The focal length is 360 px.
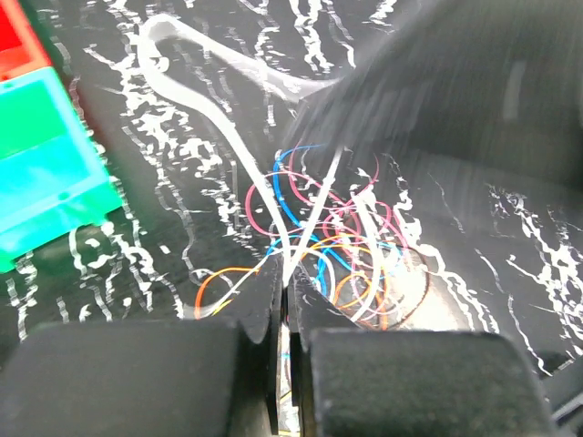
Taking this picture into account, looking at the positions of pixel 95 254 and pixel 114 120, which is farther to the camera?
pixel 114 120

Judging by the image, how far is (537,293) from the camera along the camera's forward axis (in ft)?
1.28

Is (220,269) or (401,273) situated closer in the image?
(220,269)

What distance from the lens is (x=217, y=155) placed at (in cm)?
38.6

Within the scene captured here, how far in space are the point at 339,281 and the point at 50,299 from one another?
27.6cm

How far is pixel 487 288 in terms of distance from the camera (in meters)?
0.39

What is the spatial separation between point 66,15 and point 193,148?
0.23 meters

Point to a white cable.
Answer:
(228, 137)

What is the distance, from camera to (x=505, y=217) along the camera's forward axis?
1.352 ft

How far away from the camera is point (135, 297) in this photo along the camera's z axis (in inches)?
13.24

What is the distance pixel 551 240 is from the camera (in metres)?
0.41

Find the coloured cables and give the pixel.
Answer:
(337, 237)

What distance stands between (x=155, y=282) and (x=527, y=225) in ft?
1.37

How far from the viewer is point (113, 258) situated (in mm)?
343

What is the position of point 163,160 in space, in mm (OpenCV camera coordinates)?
(-137, -65, 376)

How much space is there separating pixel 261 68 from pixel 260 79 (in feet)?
0.05

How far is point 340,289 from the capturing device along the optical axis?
0.36 m

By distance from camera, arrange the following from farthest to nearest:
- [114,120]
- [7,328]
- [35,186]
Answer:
[114,120], [35,186], [7,328]

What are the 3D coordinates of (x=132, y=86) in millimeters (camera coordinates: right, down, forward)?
(-180, -151, 395)
